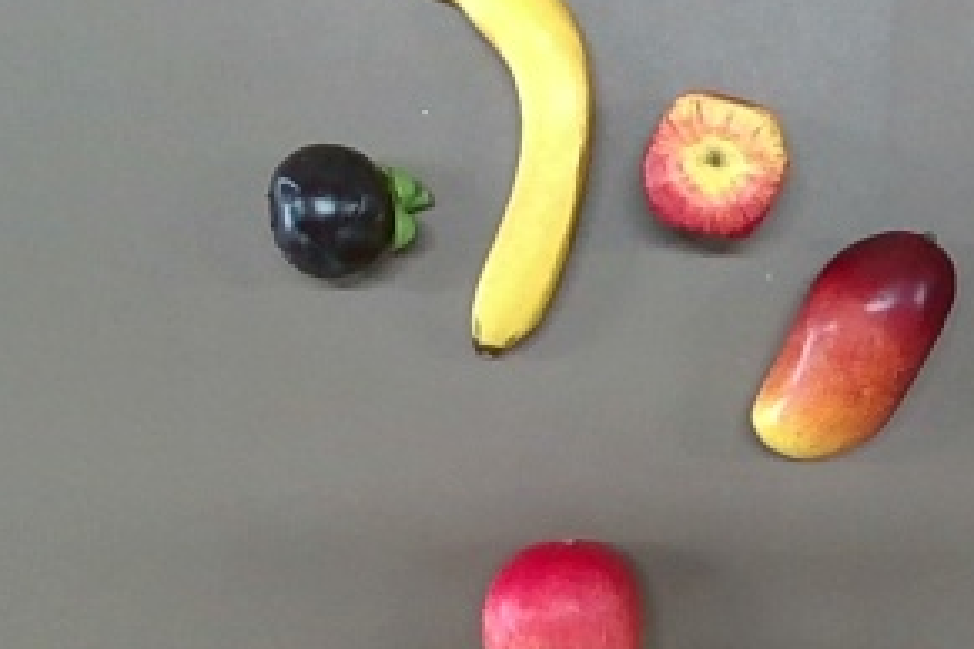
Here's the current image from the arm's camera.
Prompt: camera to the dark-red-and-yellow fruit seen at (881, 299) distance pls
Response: 58.6 cm

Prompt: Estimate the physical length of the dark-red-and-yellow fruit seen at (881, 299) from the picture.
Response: 11.6 cm

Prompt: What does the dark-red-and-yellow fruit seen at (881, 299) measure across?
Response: 5.9 cm

